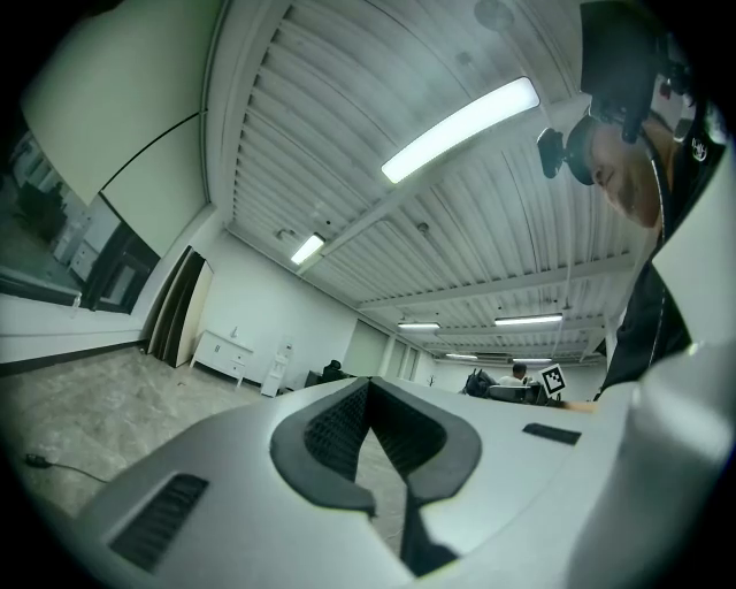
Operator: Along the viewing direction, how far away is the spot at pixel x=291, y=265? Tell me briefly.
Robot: It's 403 cm away.
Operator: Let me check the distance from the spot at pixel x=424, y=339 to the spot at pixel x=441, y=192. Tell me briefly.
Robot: About 493 cm.
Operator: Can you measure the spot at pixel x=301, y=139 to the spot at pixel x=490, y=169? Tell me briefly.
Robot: Just about 189 cm.
